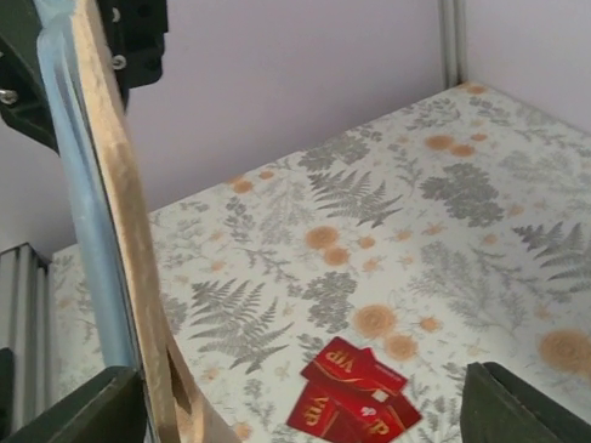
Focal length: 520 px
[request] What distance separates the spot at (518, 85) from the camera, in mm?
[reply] The camera is 763 millimeters from the spot at (518, 85).
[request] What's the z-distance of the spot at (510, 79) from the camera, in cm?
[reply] It's roughly 77.3 centimeters from the lens.
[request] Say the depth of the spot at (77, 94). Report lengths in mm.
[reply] Depth: 87 millimeters.
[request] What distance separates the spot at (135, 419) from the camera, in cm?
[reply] Roughly 9.3 centimeters from the viewpoint.
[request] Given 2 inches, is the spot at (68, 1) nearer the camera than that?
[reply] Nope.
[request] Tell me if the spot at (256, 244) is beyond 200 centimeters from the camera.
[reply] Nope.
